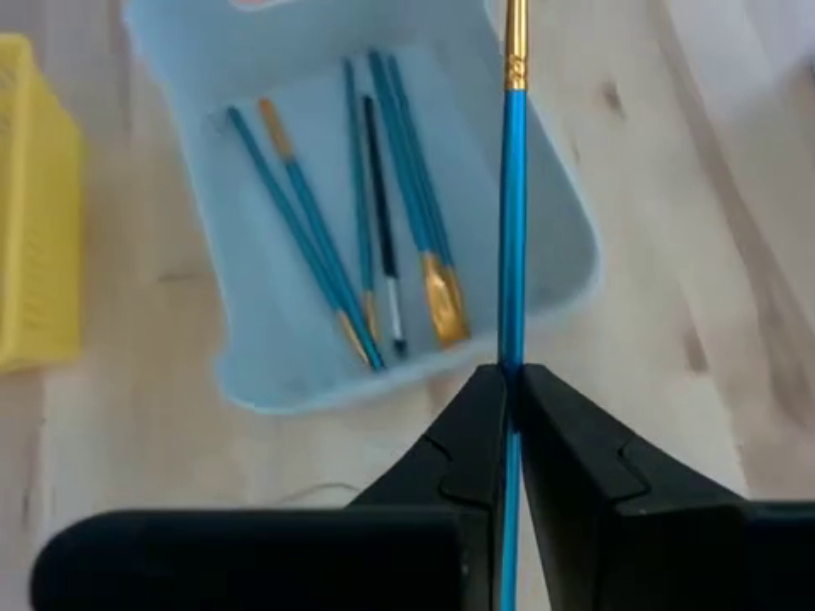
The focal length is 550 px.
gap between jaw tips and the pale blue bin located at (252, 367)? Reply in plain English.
It measures 17.0 centimetres.
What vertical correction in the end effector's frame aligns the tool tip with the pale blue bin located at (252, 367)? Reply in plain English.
Shift 5.4 centimetres down.
